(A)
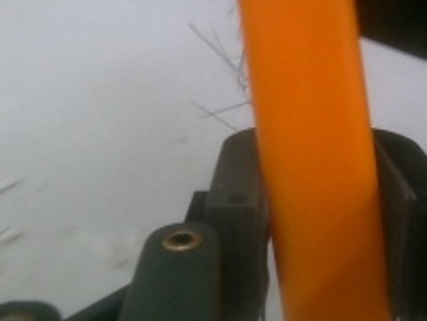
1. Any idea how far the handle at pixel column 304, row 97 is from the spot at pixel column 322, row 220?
I get 23 mm.
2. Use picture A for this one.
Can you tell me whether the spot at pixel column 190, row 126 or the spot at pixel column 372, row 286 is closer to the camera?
Pretty sure it's the spot at pixel column 372, row 286.
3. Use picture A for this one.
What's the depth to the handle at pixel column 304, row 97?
Approximately 82 mm.
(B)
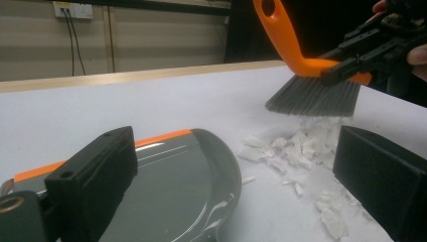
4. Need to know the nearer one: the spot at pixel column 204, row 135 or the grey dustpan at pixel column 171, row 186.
Looks like the grey dustpan at pixel column 171, row 186.
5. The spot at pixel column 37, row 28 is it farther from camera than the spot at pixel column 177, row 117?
yes
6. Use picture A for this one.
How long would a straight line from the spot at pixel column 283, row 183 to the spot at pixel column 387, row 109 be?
I'd say 272 mm.
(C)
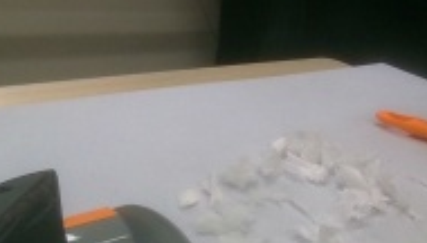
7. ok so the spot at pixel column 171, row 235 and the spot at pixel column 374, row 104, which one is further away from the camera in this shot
The spot at pixel column 374, row 104 lies farther out.
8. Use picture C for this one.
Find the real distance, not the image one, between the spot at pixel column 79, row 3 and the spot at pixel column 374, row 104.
About 1223 mm apart.
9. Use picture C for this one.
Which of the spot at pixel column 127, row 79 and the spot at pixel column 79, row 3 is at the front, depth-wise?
Closer: the spot at pixel column 127, row 79
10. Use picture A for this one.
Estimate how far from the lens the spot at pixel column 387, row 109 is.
327 mm.
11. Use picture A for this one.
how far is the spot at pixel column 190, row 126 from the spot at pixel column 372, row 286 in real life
About 210 mm, straight-line.
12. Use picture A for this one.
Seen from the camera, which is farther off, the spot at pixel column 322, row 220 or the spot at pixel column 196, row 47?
The spot at pixel column 196, row 47, it's more distant.
